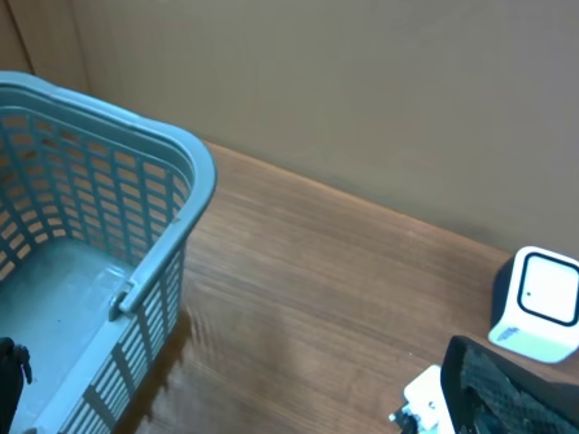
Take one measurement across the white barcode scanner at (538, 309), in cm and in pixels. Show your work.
Actual size ≈ 14.2 cm
Endpoints: (531, 357), (547, 250)
Size in the image = √((547 - 531)² + (357 - 250)²) = 108 px
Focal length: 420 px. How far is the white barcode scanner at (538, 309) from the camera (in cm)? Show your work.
Depth = focal length × actual size / size in the image = 420 × 14.2 / 108 = 55.2 cm
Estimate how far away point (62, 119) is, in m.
0.43
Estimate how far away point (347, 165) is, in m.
0.70
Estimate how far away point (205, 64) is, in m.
0.68
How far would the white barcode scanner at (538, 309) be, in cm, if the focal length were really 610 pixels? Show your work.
Depth = focal length × actual size / size in the image = 610 × 14.2 / 108 = 80.2 cm
